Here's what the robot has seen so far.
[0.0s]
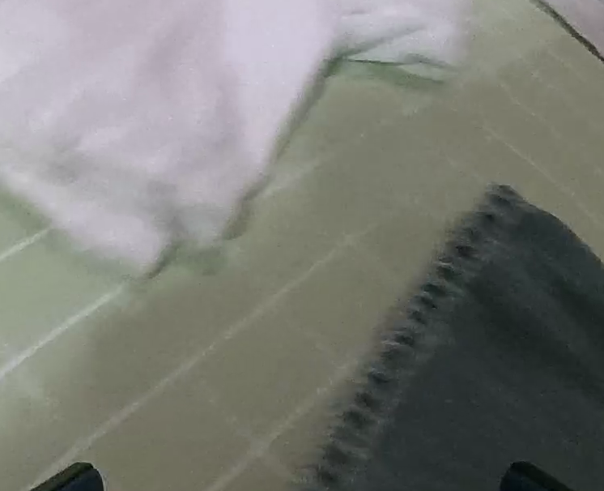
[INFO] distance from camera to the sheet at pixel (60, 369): 188 mm.
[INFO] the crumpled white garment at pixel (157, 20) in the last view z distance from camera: 236 mm.
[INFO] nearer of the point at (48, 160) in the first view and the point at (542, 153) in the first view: The point at (48, 160) in the first view.
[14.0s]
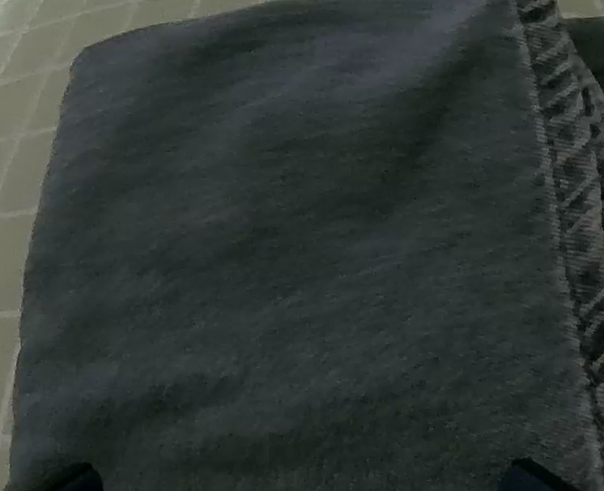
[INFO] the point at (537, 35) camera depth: 176 mm.
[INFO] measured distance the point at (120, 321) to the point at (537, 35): 158 mm.
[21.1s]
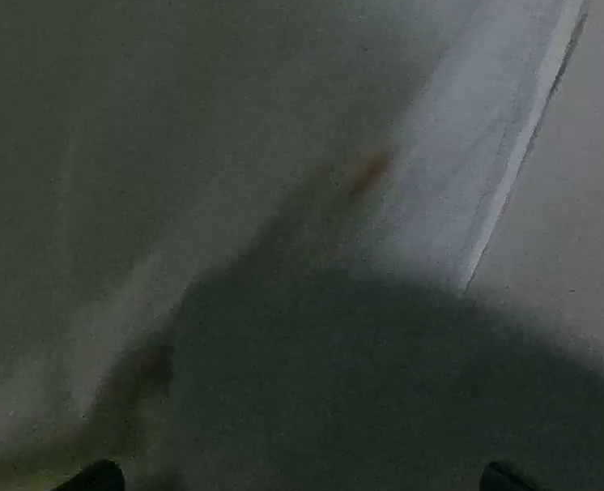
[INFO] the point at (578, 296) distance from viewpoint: 339 mm.
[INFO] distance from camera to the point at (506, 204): 395 mm.
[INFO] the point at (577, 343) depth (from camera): 329 mm.
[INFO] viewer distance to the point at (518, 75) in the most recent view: 368 mm.
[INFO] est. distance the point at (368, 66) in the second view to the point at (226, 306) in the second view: 90 mm.
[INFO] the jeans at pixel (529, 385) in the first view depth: 228 mm.
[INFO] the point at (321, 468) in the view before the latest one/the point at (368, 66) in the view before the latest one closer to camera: The point at (321, 468) in the view before the latest one.
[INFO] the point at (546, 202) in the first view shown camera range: 297 mm.
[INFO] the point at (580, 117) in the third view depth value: 342 mm.
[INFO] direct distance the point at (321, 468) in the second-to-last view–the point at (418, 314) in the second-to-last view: 48 mm.
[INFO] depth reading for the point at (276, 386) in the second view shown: 158 mm.
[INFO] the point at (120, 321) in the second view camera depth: 179 mm.
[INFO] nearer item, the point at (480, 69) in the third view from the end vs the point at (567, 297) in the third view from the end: The point at (567, 297) in the third view from the end.
